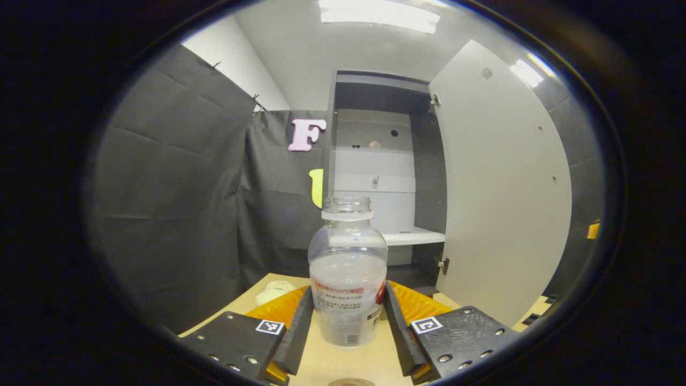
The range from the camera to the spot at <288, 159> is 117.4 cm.
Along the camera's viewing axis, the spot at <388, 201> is 72.1 cm out.
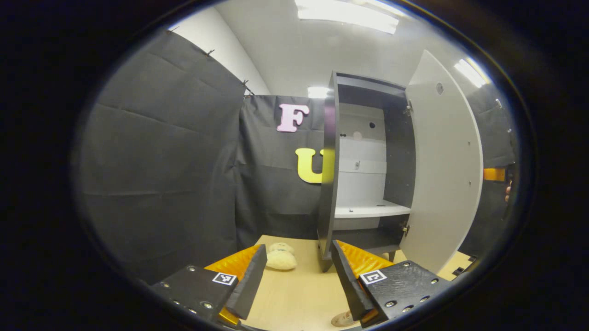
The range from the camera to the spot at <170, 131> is 54.1 cm.
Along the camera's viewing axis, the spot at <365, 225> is 71.2 cm out.
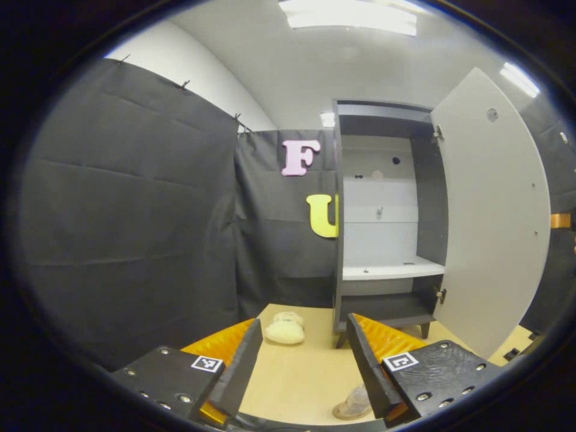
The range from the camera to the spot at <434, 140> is 49.3 cm.
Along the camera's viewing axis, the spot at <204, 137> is 103.9 cm out.
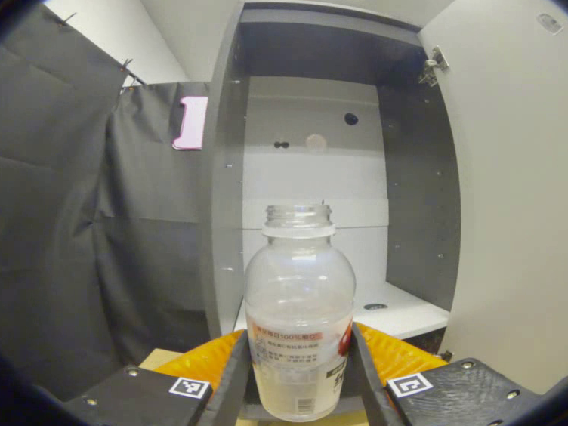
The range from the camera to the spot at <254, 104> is 56.0 cm.
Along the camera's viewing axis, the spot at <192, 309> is 81.2 cm out.
